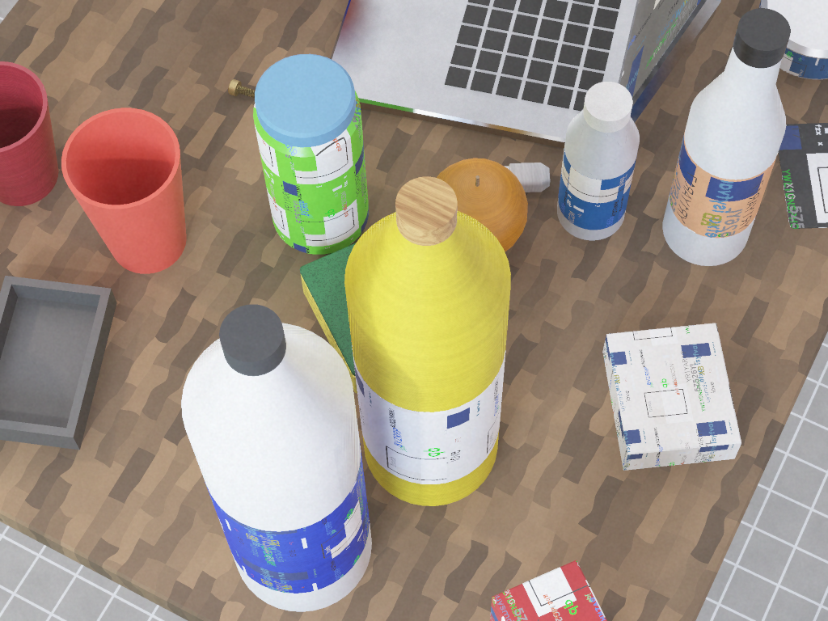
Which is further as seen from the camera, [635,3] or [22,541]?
[22,541]

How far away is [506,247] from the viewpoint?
3.582 feet

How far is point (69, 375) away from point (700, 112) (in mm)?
449

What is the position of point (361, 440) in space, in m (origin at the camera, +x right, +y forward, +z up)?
(-0.034, 1.064, -0.085)

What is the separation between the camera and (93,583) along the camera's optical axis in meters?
1.839

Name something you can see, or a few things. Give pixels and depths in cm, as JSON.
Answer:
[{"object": "jar", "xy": [312, 153], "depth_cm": 100.6}, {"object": "cup", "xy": [128, 174], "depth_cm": 110.6}]

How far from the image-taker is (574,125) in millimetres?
1044

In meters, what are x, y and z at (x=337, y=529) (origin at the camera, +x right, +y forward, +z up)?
(-0.043, 0.907, -0.123)

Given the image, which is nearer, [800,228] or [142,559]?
[142,559]

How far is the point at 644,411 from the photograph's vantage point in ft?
3.406

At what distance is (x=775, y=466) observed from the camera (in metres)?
1.888

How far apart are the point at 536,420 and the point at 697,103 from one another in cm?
23.1

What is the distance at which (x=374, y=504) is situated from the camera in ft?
3.425

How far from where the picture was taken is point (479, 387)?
0.899 meters

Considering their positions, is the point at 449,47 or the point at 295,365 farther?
the point at 449,47

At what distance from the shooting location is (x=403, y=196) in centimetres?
78.6

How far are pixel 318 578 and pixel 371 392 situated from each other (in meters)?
0.125

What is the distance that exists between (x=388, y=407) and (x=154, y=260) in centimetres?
26.5
